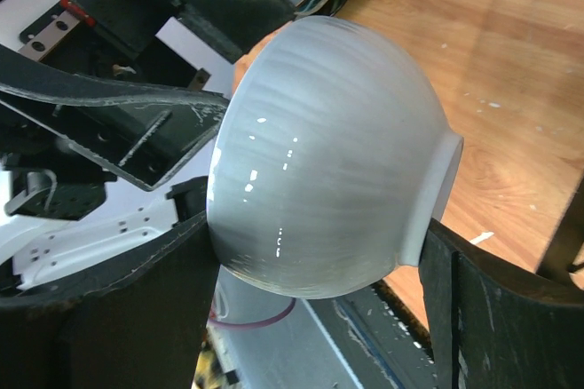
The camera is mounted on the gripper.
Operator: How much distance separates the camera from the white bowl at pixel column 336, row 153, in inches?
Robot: 4.4 in
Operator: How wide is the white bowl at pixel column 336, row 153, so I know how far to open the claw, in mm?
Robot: 78 mm
